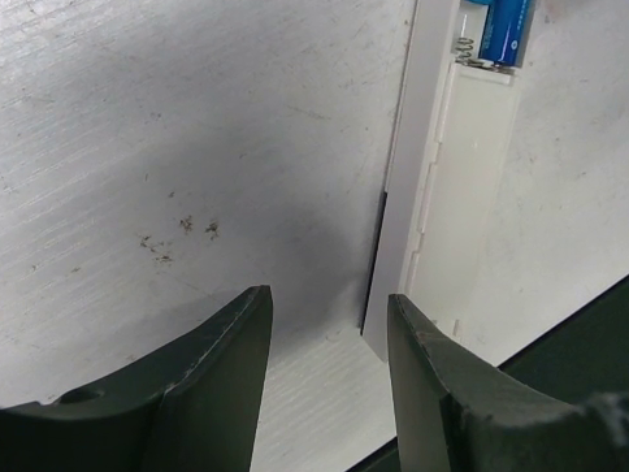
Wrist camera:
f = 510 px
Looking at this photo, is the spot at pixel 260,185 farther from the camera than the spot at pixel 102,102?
yep
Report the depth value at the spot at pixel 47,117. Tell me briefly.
13 centimetres.
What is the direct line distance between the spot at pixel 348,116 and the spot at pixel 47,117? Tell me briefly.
~8 centimetres
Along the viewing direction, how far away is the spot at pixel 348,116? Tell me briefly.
Looks like 15 centimetres.
